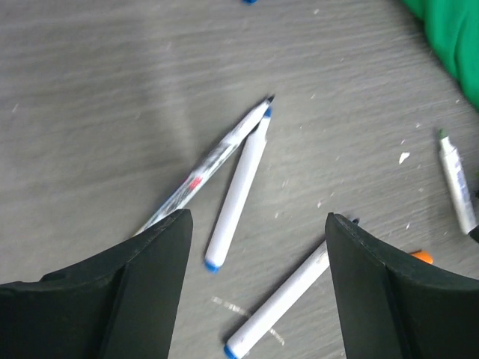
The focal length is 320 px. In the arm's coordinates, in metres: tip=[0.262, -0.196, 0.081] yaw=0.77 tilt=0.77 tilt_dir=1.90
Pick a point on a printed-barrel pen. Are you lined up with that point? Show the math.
Printed-barrel pen: at (209, 167)
Where the gripper would land if lowered straight down: (218, 191)
Error right in the picture ≈ -0.008 m
Error up in the picture ≈ 0.018 m
Picture right, in the arm's axes = (cos(yaw), sin(yaw)) = (cos(0.77), sin(0.77)) = (0.718, 0.696)
Picture up, in the arm's axes = (-sin(yaw), cos(yaw)) = (-0.696, 0.718)
Move = error right · picture right + error up · picture up = -0.008 · (0.718, 0.696) + 0.018 · (-0.696, 0.718) = (-0.018, 0.007) m
Goal = tip + move = (0.262, -0.196) + (-0.018, 0.007) = (0.244, -0.189) m
Distance to move = √((-0.018)² + 0.007²) = 0.019 m
Lined up (within 0.02 m)? 0.019 < 0.02, so yes
